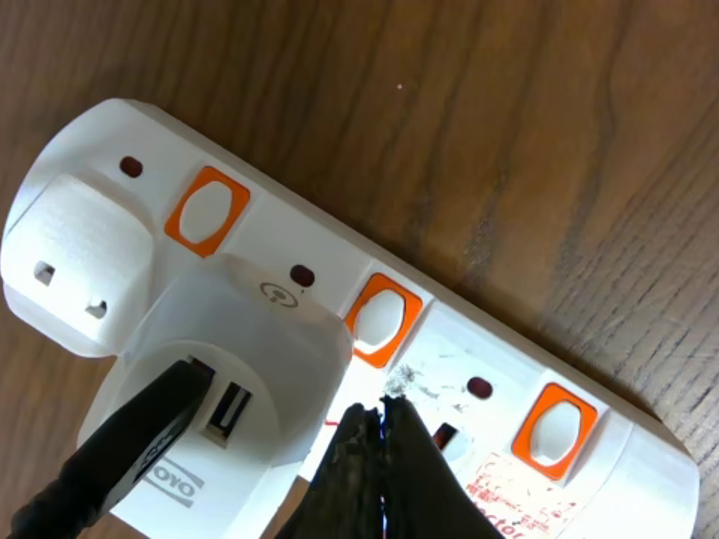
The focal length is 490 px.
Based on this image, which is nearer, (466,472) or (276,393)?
(276,393)

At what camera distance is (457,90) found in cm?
13.7

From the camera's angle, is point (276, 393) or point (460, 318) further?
point (460, 318)

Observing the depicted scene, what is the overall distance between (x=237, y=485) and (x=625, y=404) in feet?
0.355

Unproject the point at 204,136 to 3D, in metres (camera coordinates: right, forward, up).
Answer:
(-0.047, 0.149, 0.041)

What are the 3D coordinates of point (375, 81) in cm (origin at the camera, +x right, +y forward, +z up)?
(0.5, 14.1, 5.5)

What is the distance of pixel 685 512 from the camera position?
12.5 centimetres

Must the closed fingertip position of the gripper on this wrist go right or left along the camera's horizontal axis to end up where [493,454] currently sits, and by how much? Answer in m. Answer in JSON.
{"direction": "right", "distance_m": 0.035}

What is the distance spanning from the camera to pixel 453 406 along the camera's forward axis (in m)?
0.129

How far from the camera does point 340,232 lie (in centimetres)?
13.5

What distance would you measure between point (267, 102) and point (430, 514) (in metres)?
0.125

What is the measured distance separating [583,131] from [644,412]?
8.6cm

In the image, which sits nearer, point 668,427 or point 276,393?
point 276,393

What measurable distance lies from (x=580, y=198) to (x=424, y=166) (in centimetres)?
4.5

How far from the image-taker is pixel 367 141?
0.144m

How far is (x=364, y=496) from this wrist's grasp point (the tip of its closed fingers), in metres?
0.028

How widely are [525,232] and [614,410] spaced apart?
0.054 m

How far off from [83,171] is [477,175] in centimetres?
11.1

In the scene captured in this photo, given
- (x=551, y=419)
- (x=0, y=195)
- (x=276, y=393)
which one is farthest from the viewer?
(x=0, y=195)

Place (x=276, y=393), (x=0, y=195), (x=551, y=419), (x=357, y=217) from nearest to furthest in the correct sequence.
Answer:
(x=276, y=393) → (x=551, y=419) → (x=357, y=217) → (x=0, y=195)

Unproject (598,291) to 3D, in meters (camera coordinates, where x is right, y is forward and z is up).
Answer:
(0.070, 0.140, -0.006)

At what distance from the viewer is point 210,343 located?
0.101 meters

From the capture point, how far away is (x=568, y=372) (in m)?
0.135

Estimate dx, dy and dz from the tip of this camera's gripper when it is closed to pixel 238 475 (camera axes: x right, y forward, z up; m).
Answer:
(-0.027, 0.011, -0.010)

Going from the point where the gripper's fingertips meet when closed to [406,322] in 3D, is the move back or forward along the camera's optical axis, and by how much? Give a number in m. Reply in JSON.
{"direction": "forward", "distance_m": 0.035}

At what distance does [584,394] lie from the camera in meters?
0.130

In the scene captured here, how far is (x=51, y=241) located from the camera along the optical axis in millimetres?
137
